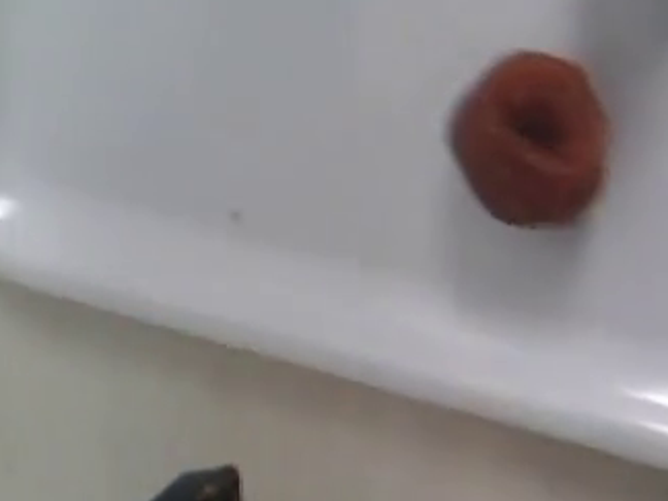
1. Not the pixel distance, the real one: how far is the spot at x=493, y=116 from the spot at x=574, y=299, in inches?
about 1.5 in
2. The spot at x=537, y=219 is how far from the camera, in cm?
about 18.0 cm
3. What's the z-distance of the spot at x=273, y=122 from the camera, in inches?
about 8.0 in
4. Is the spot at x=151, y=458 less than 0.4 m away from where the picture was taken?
yes
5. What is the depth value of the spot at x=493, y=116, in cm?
about 17.6 cm
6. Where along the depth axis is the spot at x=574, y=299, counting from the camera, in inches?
about 7.2 in
